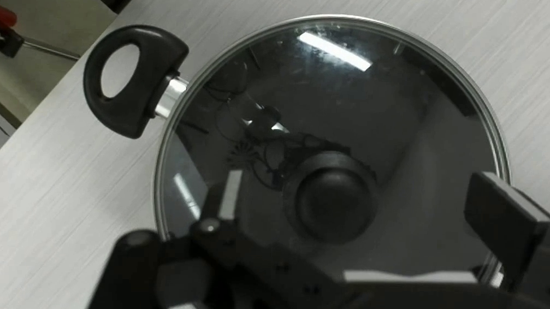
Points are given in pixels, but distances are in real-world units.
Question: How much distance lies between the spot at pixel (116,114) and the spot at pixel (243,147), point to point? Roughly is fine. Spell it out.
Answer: ten centimetres

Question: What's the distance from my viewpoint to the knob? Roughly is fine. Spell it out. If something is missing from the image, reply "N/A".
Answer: twenty-three centimetres

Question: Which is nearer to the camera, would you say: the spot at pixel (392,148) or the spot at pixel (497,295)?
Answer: the spot at pixel (497,295)

